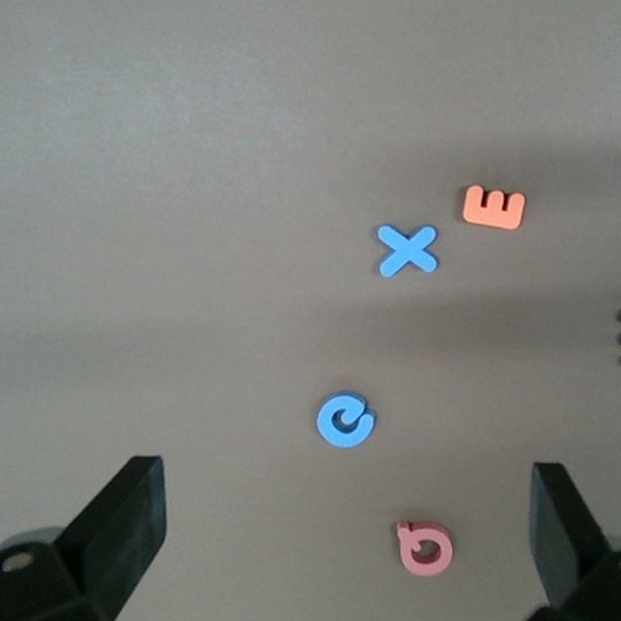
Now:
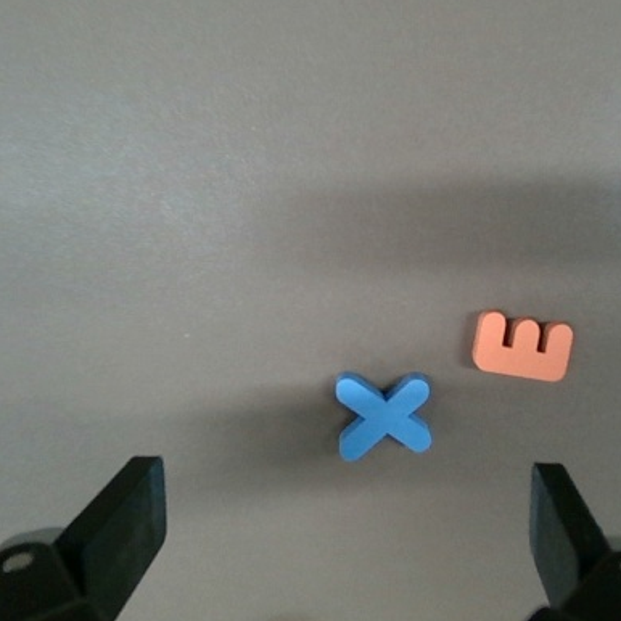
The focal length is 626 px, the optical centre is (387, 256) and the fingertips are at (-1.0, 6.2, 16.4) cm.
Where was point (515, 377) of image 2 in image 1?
[488, 225]
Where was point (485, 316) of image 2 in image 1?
[470, 189]
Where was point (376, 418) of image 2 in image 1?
[402, 251]
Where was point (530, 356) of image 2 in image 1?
[497, 213]
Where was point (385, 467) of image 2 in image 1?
[407, 281]
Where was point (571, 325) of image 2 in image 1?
[524, 194]
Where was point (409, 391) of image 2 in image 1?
[423, 235]
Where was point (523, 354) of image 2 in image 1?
[493, 212]
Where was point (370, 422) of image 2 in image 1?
[399, 253]
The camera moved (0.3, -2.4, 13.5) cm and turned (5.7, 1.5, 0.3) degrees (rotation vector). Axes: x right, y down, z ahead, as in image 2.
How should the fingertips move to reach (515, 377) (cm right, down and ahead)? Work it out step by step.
In image 1: (488, 225)
Lens distortion: small
Corrected for the turn = (488, 225) rotated by (-5.7, -1.5, -0.3) degrees = (471, 287)
Parallax in y = 287 - 377 = -90 px
Pixels from centre = 287 - 256 = 31 px
Depth = (focal length · move down - pixels from centre · move ahead) / parallax = (626 · (-2.4) - 31 · 13.5) / (-90) = (-1502.4 - 418.5) / (-90) = -1920.9 / (-90) = 21.3 cm
Right of the camera = (x - centre x) · depth / focal length = (515 - 387) · 21.3 / 626 = 4.4 cm
Down from the camera = (y - centre y) · depth / focal length = (377 - 256) · 21.3 / 626 = 4.1 cm
From the fingertips = (right, down, depth) - fingertips = (4.4, 4.1, 21.3) - (-1.0, 6.2, 16.4) = (5.4, -2.1, 4.9) cm
Would closing now pinch that exact spot? no
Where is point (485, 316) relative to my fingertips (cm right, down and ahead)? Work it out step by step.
In image 1: (470, 189)
Lens distortion: small
Corrected for the turn = (470, 189) rotated by (-5.7, -1.5, -0.3) degrees = (453, 251)
Parallax in y = 251 - 316 = -65 px
Pixels from centre = 251 - 256 = -5 px
Depth = (focal length · move down - pixels from centre · move ahead) / parallax = (626 · (-2.4) - (-5) · 13.5) / (-65) = (-1502.4 - (-67.5)) / (-65) = -1434.9 / (-65) = 22.1 cm
Right of the camera = (x - centre x) · depth / focal length = (485 - 387) · 22.1 / 626 = 3.5 cm
Down from the camera = (y - centre y) · depth / focal length = (316 - 256) · 22.1 / 626 = 2.1 cm
From the fingertips = (right, down, depth) - fingertips = (3.5, 2.1, 22.1) - (-1.0, 6.2, 16.4) = (4.5, -4.1, 5.7) cm
Would closing now pinch that exact spot? no
